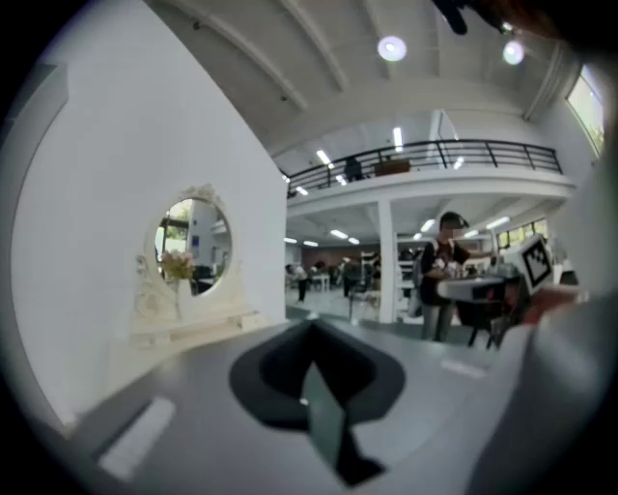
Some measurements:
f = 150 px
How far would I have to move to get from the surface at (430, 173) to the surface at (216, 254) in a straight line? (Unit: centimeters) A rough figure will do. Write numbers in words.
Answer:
three hundred forty-six centimetres
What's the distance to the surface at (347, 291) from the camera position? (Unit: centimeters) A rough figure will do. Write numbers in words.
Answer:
five hundred seven centimetres
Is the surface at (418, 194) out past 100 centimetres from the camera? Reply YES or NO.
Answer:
YES
